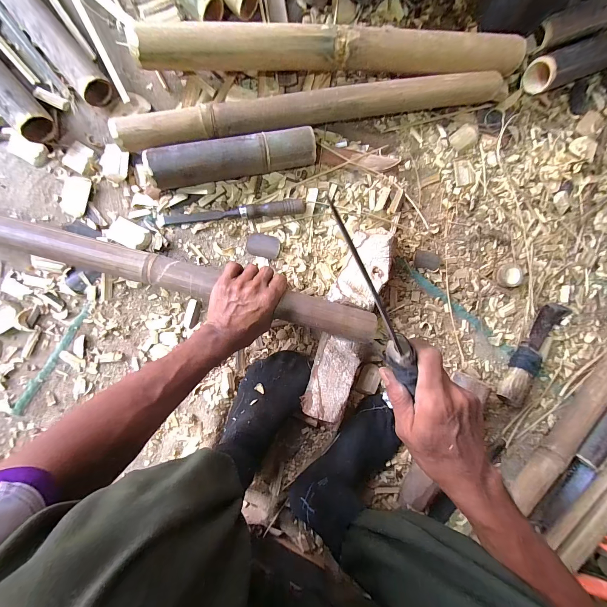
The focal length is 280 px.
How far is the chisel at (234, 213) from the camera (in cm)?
48.2
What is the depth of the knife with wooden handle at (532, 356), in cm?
55.9
